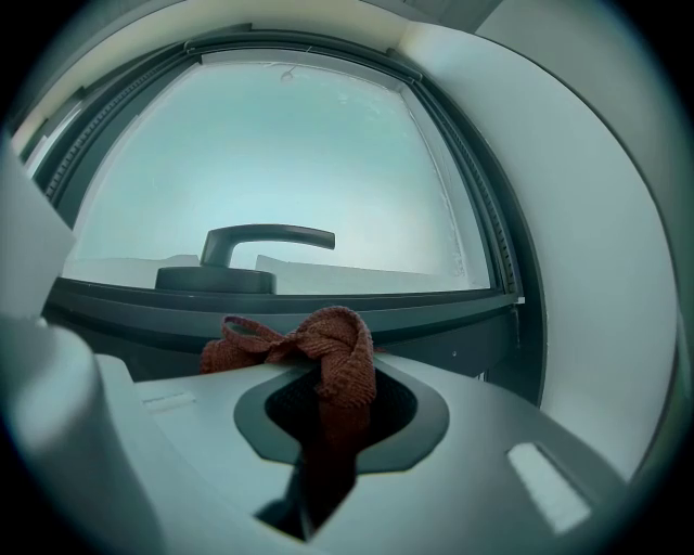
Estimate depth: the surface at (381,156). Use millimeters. Around 273 millimeters.
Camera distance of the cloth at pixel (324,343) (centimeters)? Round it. Around 6 centimeters.
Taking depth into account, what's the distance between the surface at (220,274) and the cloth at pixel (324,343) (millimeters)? Around 115 millimeters.
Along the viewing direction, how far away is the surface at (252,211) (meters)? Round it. Around 0.18 meters.
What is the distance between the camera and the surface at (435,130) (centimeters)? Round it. Around 31 centimeters.
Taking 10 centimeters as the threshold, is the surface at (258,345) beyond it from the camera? No.
